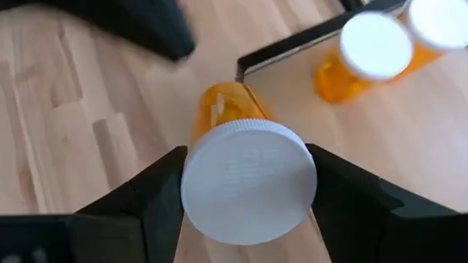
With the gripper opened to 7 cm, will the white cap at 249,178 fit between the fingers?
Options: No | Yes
Yes

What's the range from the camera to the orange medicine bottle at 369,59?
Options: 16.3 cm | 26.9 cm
16.3 cm

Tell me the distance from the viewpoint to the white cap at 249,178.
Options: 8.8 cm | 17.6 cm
8.8 cm

